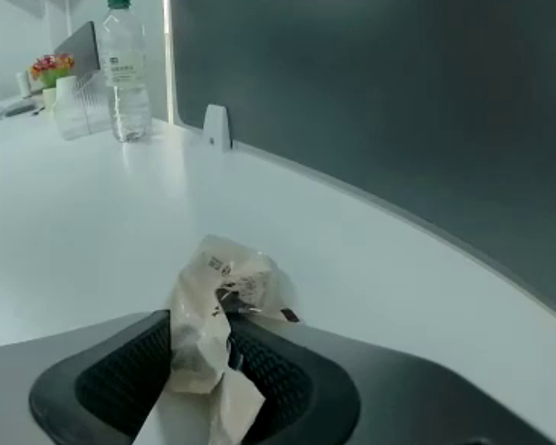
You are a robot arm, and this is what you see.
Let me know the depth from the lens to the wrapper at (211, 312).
That's 4.3 in.
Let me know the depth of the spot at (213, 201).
That's 7.7 in.
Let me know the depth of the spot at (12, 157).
That's 7.7 in.
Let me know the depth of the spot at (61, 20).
That's 38.3 in.
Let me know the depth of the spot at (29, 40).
That's 42.4 in.
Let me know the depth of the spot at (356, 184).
That's 8.8 in.
